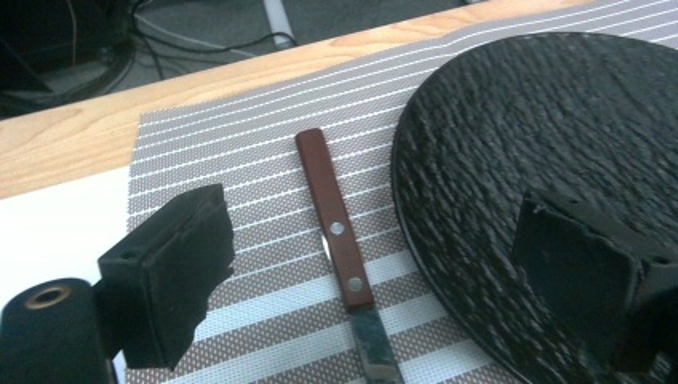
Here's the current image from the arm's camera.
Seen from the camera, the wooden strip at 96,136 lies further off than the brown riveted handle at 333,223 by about 7.0 cm.
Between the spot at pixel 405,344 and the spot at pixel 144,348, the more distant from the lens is the spot at pixel 405,344.
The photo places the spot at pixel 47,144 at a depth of 23.2 cm.
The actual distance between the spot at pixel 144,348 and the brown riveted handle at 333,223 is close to 10.4 cm.
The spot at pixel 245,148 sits 20.6 cm from the camera.
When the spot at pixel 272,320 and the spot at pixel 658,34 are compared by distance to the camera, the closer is the spot at pixel 272,320.
